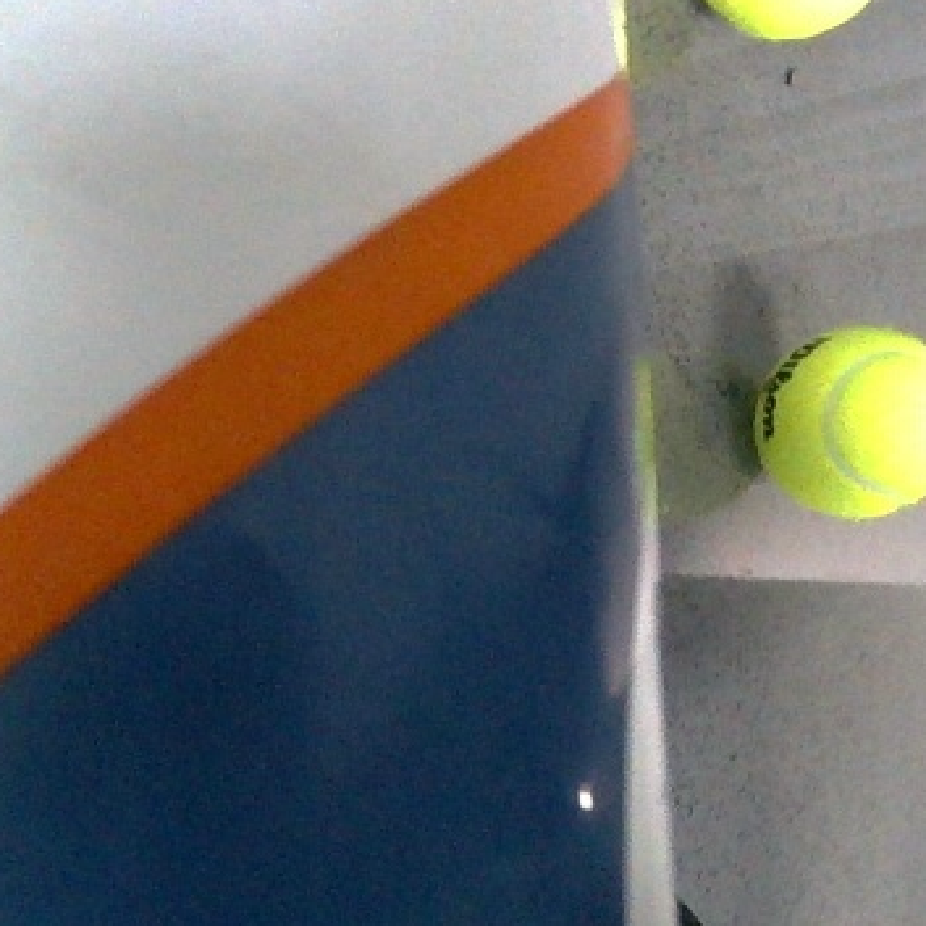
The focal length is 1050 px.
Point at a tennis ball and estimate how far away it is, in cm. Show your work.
Location: (861, 407)
Opposite edges: (860, 329), (860, 518)
Size in the image = 518 − 329 = 189 px
Actual size ≈ 6.5 cm
Distance = focal length × actual size ÷ size in the image = 1050 × 6.5 ÷ 189 = 36.1 cm
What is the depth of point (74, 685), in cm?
10.4
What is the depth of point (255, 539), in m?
0.115
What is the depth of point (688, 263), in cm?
34.8
